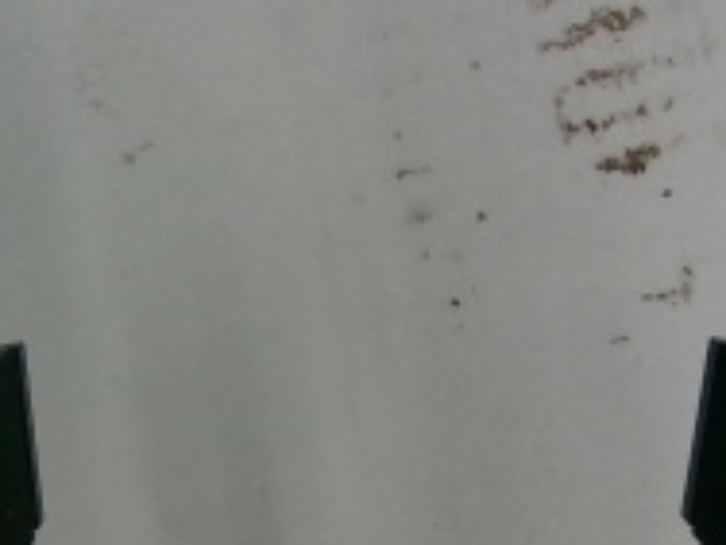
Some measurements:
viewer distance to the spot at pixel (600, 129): 21.4 cm
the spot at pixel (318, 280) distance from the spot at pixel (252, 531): 6.0 cm
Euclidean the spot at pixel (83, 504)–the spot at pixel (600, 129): 15.2 cm
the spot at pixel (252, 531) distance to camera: 18.7 cm
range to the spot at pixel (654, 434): 20.7 cm
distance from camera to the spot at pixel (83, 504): 18.1 cm
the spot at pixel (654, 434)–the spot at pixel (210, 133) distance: 12.8 cm
